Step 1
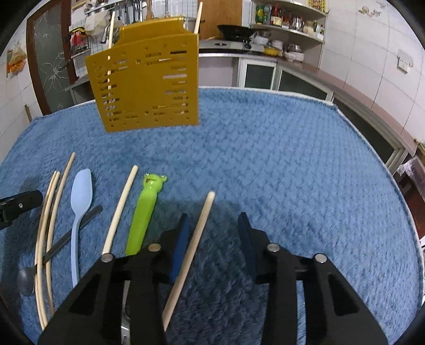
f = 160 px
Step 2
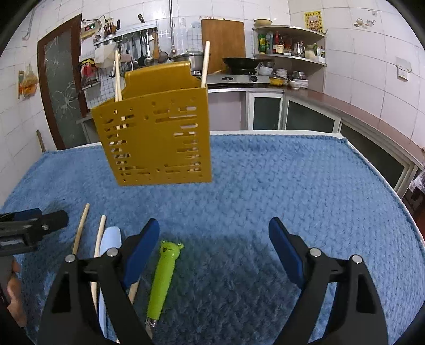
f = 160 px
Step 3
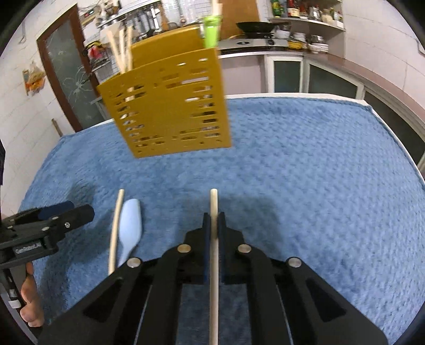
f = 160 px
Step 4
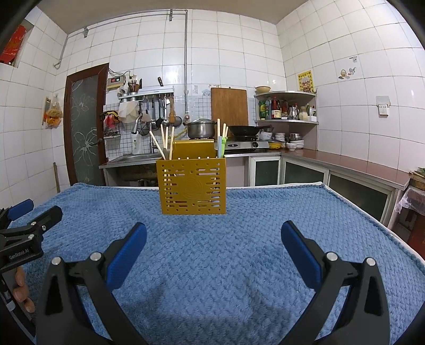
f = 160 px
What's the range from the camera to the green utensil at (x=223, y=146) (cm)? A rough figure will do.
It's 38 cm away.
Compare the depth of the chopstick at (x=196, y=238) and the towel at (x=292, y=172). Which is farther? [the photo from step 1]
The farther one is the towel.
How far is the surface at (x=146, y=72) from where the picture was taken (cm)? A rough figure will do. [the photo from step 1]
Roughly 16 cm from the viewpoint.
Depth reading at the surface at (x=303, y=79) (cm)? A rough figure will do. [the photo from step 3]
The depth is 96 cm.
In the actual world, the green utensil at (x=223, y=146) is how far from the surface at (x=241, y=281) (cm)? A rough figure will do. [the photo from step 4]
Close to 29 cm.
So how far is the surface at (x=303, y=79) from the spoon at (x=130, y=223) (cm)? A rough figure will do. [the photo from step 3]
It's about 136 cm.
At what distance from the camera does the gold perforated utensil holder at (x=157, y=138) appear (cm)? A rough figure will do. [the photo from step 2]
Somewhere near 19 cm.
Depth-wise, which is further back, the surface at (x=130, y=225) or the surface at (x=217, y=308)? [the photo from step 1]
The surface at (x=130, y=225) is farther.
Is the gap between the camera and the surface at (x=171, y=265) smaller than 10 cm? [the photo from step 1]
Yes.
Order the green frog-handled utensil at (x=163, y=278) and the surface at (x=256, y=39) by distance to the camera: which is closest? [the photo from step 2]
The green frog-handled utensil at (x=163, y=278) is closer to the camera.
